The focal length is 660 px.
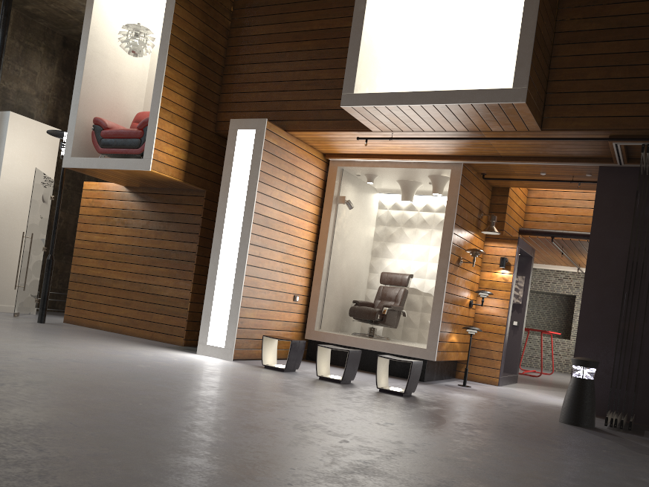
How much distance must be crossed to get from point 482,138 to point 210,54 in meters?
3.95

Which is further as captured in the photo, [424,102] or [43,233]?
[43,233]

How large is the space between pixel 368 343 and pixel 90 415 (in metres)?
5.75

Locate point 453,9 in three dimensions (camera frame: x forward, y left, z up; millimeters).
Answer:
(8884, -1681, 3040)

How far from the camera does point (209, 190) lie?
9391 mm

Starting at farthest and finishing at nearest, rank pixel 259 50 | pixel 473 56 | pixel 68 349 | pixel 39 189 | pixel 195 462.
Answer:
1. pixel 39 189
2. pixel 259 50
3. pixel 473 56
4. pixel 68 349
5. pixel 195 462

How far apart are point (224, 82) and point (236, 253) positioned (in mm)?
2639

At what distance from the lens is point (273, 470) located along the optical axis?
126 inches

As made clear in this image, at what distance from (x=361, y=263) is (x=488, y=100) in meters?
4.68

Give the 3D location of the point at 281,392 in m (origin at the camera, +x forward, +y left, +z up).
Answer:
(5.96, 0.40, -1.37)

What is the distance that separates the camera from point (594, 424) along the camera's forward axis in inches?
263

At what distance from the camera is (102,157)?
909 centimetres

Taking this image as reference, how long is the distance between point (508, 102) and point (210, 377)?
13.0ft

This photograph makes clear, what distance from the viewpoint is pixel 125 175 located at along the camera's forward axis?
9.02 meters

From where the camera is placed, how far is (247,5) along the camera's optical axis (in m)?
9.45

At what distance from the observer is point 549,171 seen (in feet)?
29.7

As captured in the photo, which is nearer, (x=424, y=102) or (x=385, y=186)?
(x=424, y=102)

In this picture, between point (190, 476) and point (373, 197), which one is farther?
point (373, 197)

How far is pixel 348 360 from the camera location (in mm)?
7356

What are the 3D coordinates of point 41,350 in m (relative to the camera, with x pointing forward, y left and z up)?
(6.50, 2.86, -1.08)

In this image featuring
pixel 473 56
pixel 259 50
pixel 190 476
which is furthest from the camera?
pixel 259 50

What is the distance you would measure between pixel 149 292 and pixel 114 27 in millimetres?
3805

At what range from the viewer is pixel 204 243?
9384mm
